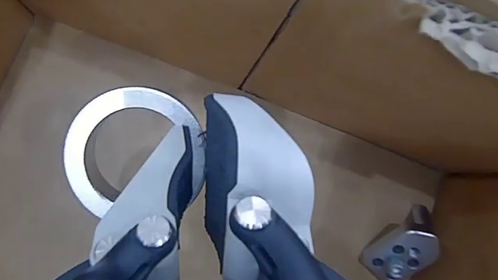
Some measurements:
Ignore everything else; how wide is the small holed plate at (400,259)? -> I'd put it at 3 cm.
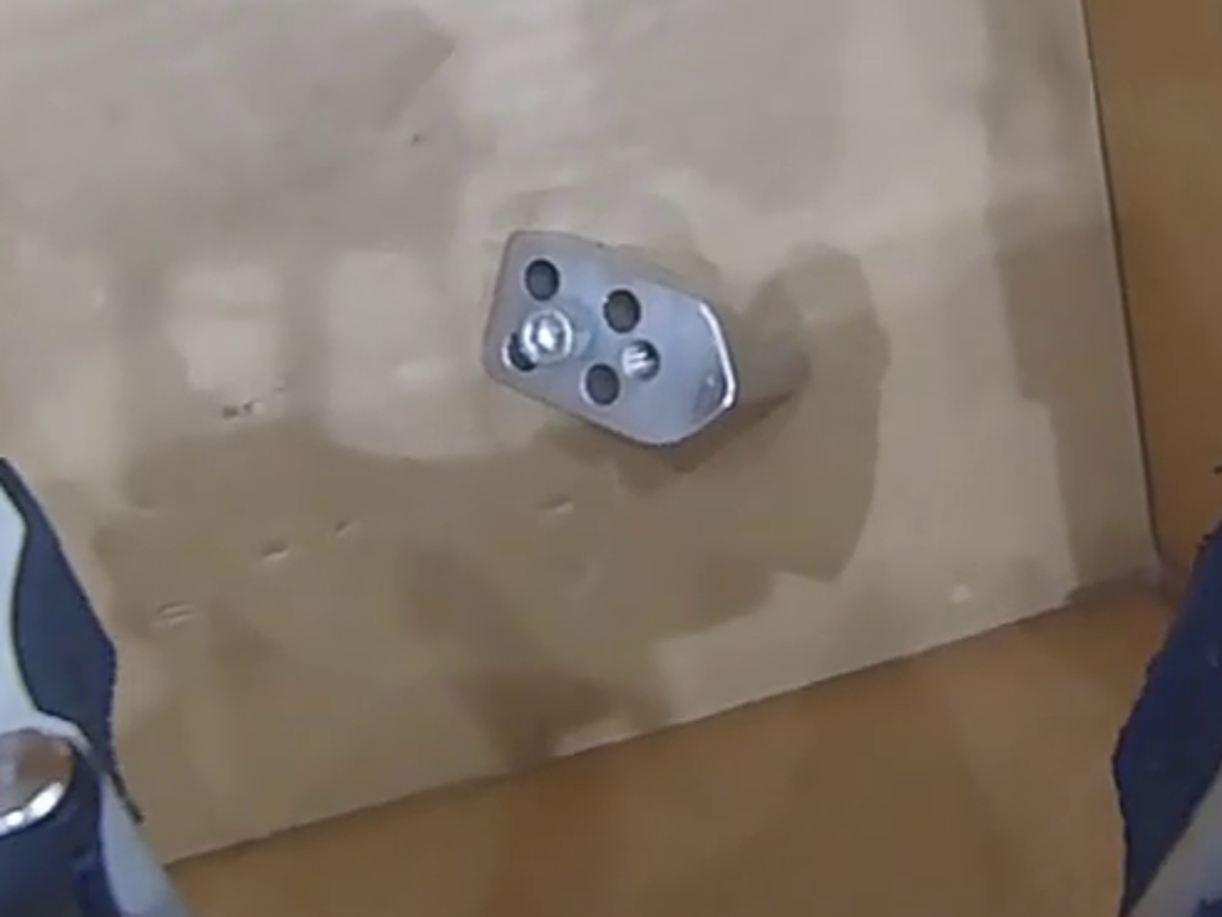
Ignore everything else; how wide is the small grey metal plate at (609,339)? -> I'd put it at 3 cm.
